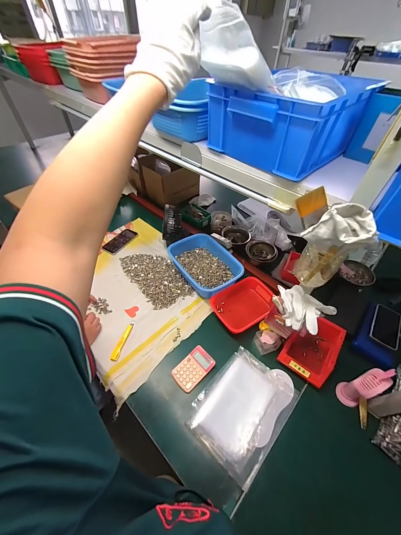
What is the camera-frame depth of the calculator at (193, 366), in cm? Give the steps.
Opposite edges: (177, 384), (208, 354)
Actual size across the view ~ 12.8 cm
Size in pixels = sqrt((208 - 177)**2 + (384 - 354)**2) = 43 px
Focal length ~ 210 px
Distance from the camera = focal length * actual size / size in pixels = 210 * 12.8 / 43 = 62.5 cm
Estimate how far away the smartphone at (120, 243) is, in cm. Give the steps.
Opposite edges: (107, 252), (133, 230)
Actual size across the view ~ 16.1 cm
Size in pixels = sqrt((133 - 107)**2 + (252 - 230)**2) = 34 px
Distance from the camera = focal length * actual size / size in pixels = 210 * 16.1 / 34 = 99.4 cm
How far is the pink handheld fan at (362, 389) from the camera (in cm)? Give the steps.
Opposite edges: (336, 398), (395, 372)
Actual size across the view ~ 16.2 cm
Size in pixels = sqrt((395 - 336)**2 + (398 - 372)**2) = 64 px
Distance from the camera = focal length * actual size / size in pixels = 210 * 16.2 / 64 = 53.2 cm
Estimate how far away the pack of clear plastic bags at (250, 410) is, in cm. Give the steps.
Opposite edges: (282, 370), (224, 469)
Actual size across the view ~ 30.5 cm
Size in pixels = sqrt((282 - 224)**2 + (469 - 370)**2) = 115 px
Distance from the camera = focal length * actual size / size in pixels = 210 * 30.5 / 115 = 55.7 cm
